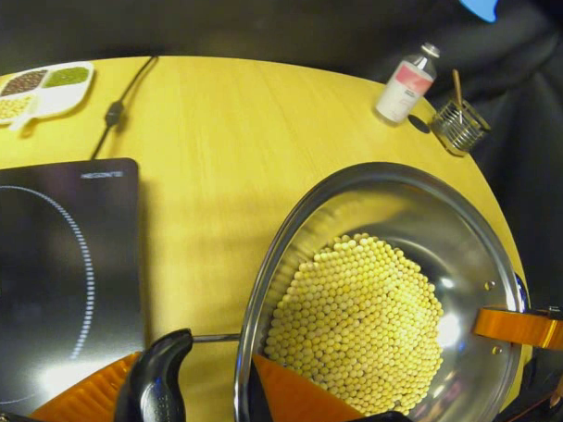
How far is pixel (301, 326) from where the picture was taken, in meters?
Roughly 0.191 meters.
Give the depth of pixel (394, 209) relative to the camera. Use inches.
Roughly 8.7 inches.
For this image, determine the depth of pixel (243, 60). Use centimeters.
Roughly 45.1 centimeters.
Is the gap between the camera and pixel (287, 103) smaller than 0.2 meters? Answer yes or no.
No.
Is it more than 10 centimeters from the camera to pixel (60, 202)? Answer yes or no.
Yes.
